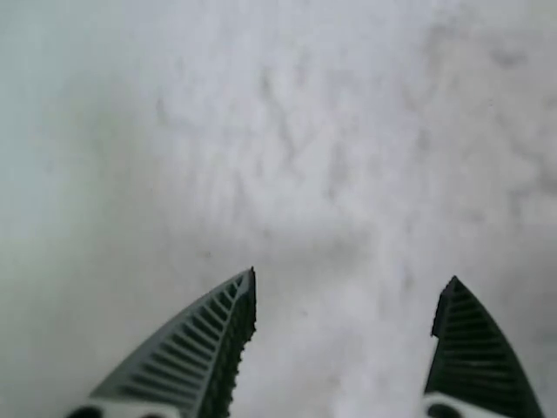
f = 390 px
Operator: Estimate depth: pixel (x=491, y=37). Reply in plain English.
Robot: Relative to the camera, pixel (x=491, y=37) sits at a depth of 16.5 centimeters.
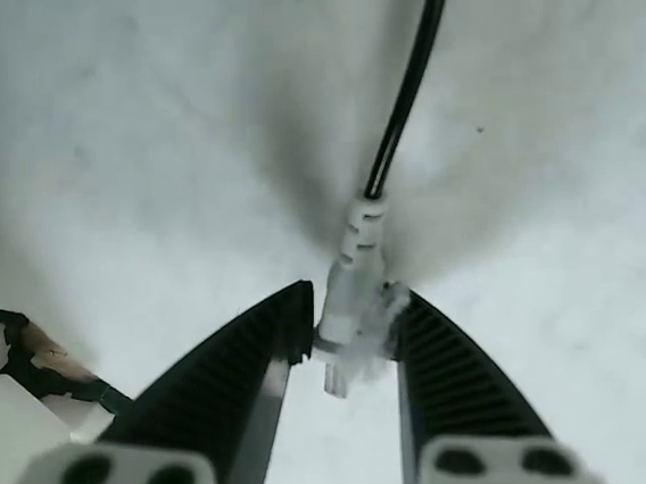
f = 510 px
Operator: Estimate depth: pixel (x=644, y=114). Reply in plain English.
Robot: Relative to the camera, pixel (x=644, y=114) sits at a depth of 8.5 centimeters.
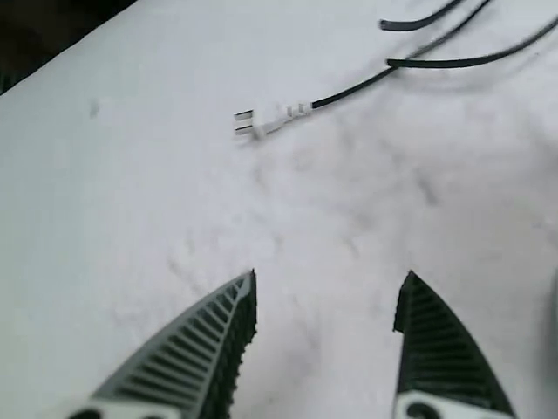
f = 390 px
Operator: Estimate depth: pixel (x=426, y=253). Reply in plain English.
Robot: Relative to the camera, pixel (x=426, y=253) sits at a depth of 19.3 centimeters.
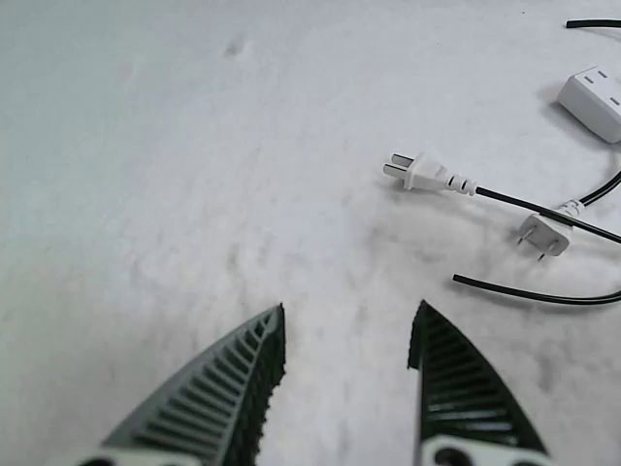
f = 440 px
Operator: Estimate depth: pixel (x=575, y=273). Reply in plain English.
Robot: Relative to the camera, pixel (x=575, y=273) sits at a depth of 22.3 centimeters.
